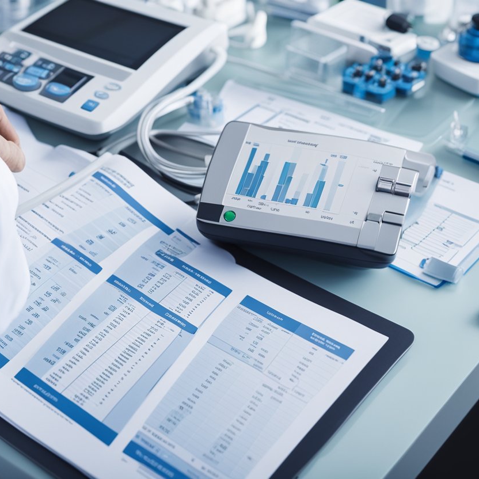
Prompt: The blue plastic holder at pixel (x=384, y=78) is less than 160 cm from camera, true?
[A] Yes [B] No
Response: [A]

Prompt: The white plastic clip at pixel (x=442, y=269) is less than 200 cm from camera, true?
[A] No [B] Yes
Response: [B]

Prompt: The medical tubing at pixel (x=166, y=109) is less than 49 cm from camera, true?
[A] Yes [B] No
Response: [B]

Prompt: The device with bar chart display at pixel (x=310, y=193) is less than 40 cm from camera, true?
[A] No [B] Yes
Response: [A]

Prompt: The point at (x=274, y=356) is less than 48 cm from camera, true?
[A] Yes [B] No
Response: [B]

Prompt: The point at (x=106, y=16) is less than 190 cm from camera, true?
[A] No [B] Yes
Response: [B]

